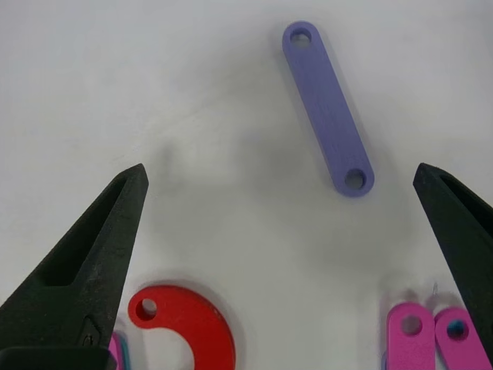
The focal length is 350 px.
- Would a block dropped immediately to the image-right of the purple strip crowd the space between the purple strip and the red C-curve?
A: yes
B: no
- B
- If the red C-curve tows the purple strip behind it, which way is the pair heading in the image, left or right?
A: right
B: left
- B
